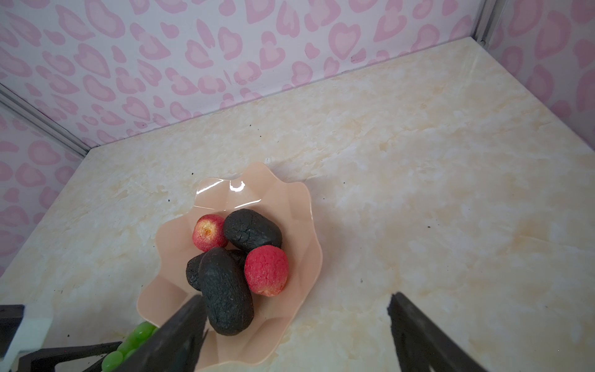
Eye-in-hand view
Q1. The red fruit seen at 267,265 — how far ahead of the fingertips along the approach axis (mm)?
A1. ~116 mm

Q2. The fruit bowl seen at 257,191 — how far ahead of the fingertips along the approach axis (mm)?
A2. ~243 mm

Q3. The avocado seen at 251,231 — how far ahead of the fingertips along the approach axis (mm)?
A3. ~169 mm

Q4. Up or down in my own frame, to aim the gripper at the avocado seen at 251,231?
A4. down

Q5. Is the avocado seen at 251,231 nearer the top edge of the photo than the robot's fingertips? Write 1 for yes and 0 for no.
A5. 1

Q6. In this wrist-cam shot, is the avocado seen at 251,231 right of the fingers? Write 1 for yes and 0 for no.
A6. 0

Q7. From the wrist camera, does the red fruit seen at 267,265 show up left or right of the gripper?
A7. left

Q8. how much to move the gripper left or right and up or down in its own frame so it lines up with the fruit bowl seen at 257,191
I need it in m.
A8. 0.060 m to the left; 0.076 m down

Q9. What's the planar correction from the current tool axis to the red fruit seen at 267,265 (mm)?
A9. 30 mm to the left; 98 mm down

